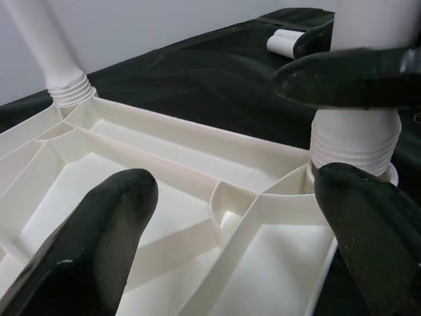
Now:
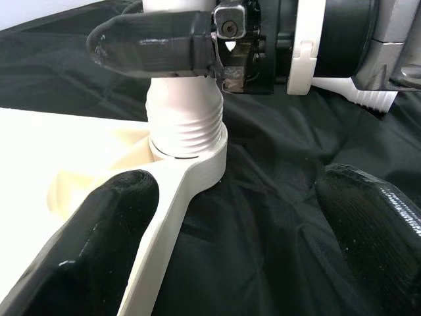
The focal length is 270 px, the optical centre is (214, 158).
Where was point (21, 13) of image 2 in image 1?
[182, 34]
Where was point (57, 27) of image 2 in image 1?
[209, 46]
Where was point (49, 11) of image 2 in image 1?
[202, 32]
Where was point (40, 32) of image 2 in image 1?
[195, 50]
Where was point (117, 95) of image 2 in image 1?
[261, 115]
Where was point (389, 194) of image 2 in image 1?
on the gripper
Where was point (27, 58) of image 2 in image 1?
[184, 72]
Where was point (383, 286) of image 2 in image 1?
on the gripper
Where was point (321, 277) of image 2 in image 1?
out of view
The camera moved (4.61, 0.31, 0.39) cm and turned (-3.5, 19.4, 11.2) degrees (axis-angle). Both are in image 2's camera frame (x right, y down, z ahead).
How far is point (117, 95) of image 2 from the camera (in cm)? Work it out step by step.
In image 1: (261, 115)
Lens distortion: small
Without the rotation = (261, 115) rotated by (3.5, -19.4, -11.2) degrees = (158, 98)
Shift in x = 158 − 117 = 41 px
Pixels from centre = 158 − 214 = -56 px
Depth = (focal length × move right − pixels from centre × move ahead) / shift = (270 × 4.61 − (-56) × 0.39) / 41 = (1244.7 − (-21.84)) / 41 = 1266.54 / 41 = 30.9 cm
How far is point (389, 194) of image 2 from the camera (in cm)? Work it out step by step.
In image 1: it moves with the camera, so can't triangulate
Estimated depth ≈ 6.8 cm
